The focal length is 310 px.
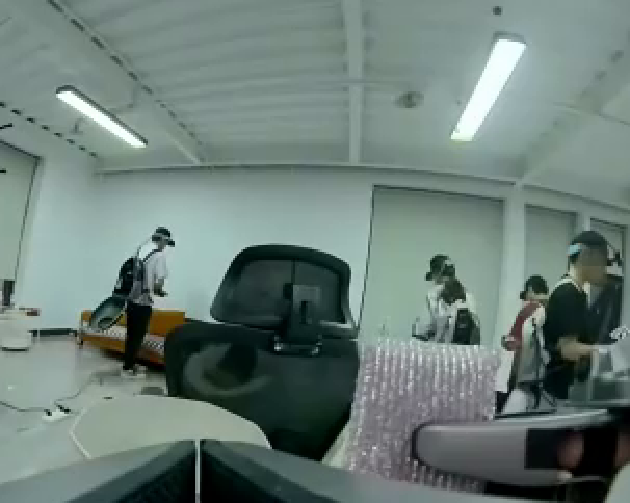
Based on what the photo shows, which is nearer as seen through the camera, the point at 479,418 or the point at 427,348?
the point at 479,418

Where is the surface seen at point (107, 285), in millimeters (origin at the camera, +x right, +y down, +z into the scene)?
(-2929, 454, 3771)

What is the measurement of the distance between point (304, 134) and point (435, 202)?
5.648 feet

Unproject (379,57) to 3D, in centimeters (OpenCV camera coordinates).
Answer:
(55.0, -143.0, 228.7)

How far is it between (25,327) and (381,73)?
4322mm

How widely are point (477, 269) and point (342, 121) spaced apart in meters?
2.23

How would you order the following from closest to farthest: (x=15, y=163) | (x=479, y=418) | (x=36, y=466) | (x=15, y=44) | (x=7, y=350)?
(x=479, y=418) < (x=36, y=466) < (x=15, y=44) < (x=7, y=350) < (x=15, y=163)

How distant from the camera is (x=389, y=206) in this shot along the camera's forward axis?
3906 mm

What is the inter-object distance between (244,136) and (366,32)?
78.66 inches

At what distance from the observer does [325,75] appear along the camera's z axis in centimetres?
255.0

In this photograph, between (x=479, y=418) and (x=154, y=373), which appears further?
(x=154, y=373)

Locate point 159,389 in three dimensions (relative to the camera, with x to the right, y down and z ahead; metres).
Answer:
(-1.378, 1.296, 2.456)

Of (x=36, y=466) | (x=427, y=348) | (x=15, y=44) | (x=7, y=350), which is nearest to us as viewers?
(x=427, y=348)

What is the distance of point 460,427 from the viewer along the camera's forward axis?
0.511ft

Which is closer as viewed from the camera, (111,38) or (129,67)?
(111,38)

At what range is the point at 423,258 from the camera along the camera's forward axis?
3792mm

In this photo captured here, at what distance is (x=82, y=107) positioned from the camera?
83.97 inches

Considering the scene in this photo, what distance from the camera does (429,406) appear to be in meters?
0.18

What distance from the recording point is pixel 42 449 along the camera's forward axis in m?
1.07

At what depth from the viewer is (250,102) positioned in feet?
9.65

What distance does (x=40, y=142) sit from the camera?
9.685ft

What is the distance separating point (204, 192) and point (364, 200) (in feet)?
6.67

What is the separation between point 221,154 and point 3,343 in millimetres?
3560
